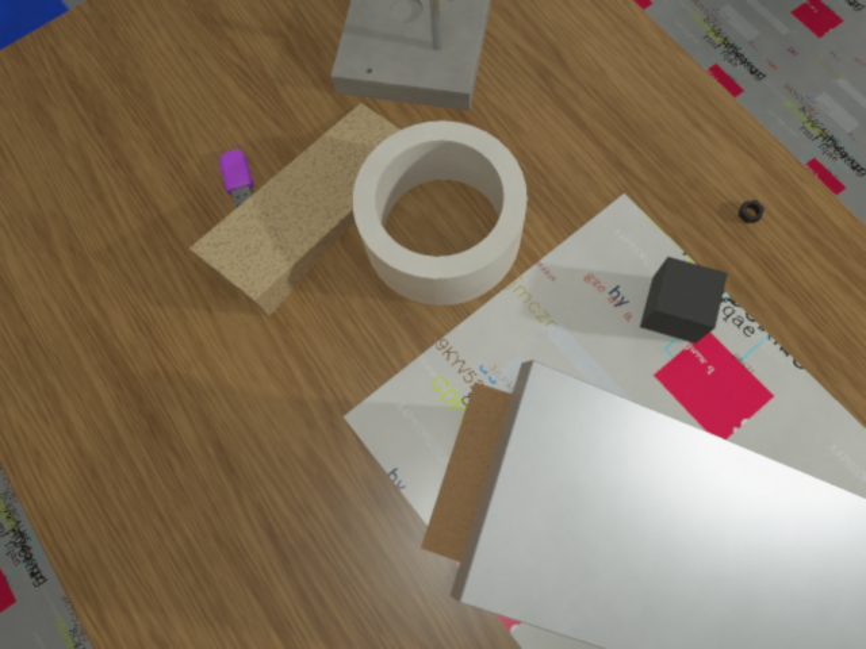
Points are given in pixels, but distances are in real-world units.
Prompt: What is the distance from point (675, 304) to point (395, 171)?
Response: 18.5 cm

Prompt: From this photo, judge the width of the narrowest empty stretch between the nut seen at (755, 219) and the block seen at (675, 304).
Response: 5.5 cm

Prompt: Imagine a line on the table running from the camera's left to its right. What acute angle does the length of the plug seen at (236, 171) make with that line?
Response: 72°

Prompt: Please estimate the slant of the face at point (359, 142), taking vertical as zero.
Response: 79°

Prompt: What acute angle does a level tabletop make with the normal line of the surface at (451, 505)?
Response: 90°

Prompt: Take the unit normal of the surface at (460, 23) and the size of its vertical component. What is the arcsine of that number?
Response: 90°

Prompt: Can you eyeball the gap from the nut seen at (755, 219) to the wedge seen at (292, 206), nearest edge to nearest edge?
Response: 21.2 cm

